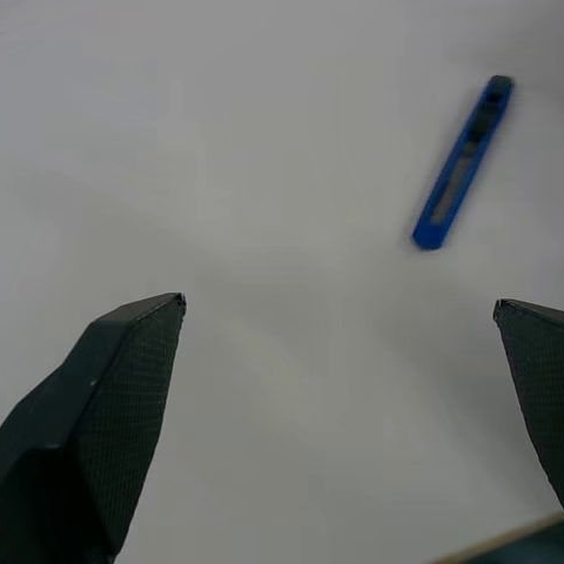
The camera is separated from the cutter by 22 cm.
